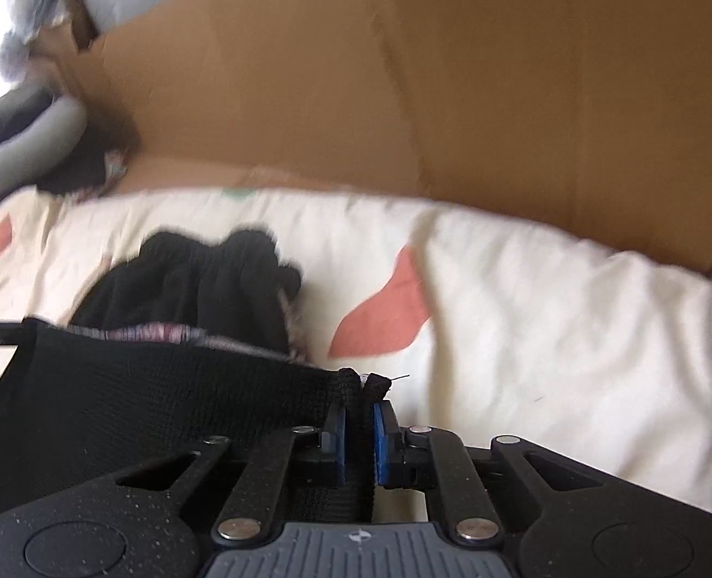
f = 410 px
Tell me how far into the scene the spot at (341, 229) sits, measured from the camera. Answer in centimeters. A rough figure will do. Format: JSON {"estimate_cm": 29}
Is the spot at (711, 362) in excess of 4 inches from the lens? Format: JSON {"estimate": true}
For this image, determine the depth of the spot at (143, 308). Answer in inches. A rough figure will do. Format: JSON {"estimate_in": 9}
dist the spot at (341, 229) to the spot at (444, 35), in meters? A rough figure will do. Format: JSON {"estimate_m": 0.15}
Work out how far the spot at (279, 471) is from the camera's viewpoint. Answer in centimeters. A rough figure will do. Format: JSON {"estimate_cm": 7}
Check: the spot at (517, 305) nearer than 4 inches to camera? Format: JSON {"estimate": false}
